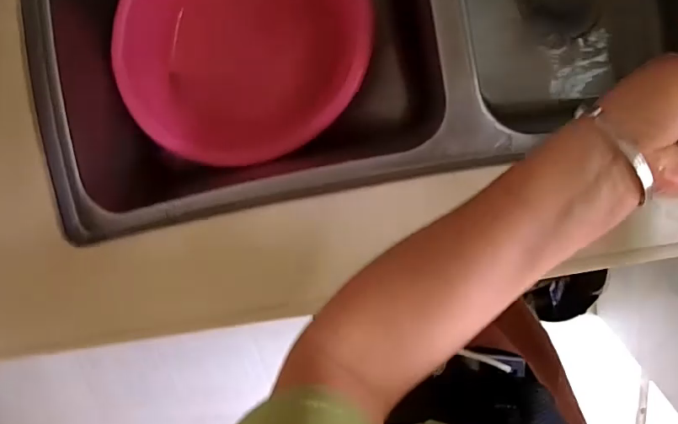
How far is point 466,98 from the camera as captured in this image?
426 mm

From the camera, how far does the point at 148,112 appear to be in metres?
0.56

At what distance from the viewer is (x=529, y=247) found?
0.794ft

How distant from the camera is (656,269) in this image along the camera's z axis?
0.92 meters
